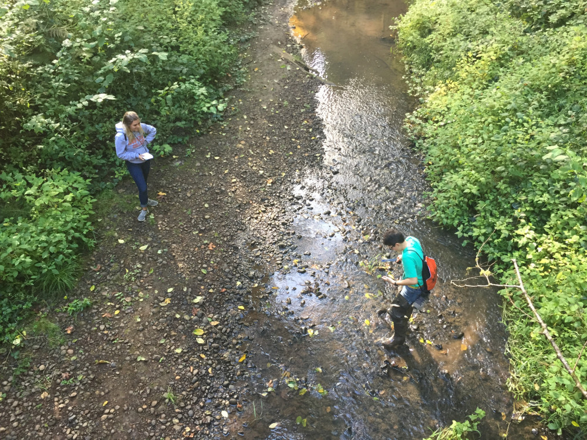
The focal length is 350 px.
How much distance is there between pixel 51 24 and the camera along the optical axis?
729 cm

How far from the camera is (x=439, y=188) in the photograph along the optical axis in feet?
24.5

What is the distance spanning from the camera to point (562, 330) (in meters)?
5.09

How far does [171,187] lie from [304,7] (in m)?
12.0

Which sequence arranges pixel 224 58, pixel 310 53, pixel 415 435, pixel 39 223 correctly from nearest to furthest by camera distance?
pixel 415 435, pixel 39 223, pixel 224 58, pixel 310 53

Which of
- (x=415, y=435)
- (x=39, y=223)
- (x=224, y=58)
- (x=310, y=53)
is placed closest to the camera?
(x=415, y=435)

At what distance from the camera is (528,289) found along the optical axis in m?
5.65

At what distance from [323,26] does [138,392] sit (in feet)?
46.5

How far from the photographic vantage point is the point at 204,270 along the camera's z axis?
628 cm

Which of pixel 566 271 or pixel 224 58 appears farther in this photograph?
pixel 224 58

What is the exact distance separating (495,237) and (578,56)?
420 centimetres

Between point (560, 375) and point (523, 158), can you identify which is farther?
point (523, 158)

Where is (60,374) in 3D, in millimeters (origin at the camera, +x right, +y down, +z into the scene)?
(-3266, 2165, 4883)

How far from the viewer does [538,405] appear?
4.78 metres

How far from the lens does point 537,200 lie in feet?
20.3

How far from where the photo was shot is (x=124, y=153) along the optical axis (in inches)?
241

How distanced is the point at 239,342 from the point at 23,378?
9.68 feet

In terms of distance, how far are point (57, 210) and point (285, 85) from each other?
7.25m

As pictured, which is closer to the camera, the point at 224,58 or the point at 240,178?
the point at 240,178

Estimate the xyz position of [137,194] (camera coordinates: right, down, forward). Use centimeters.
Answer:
(-323, -53, 722)

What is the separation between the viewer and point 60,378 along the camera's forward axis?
4.84 meters

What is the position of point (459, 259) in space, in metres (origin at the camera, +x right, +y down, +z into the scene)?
(3.21, 0.76, 6.73)

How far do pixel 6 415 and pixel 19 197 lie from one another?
3.47 meters
